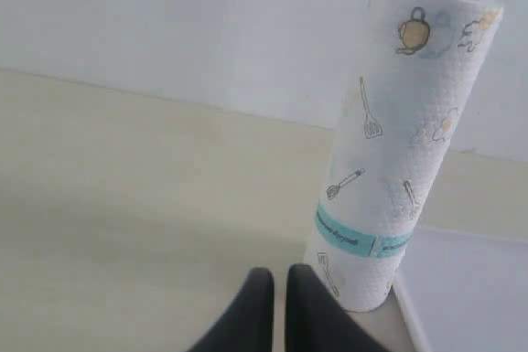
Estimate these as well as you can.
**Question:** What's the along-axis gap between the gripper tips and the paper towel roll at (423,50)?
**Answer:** Roughly 17.6 centimetres ahead of the tips.

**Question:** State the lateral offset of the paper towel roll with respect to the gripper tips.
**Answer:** Just about 8.1 centimetres to the right.

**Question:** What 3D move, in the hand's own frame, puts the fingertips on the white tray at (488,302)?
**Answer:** Shift 18.8 centimetres to the right, 16.1 centimetres down and 25.4 centimetres forward.

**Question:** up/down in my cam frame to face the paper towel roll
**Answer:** Up in the wrist-cam view.

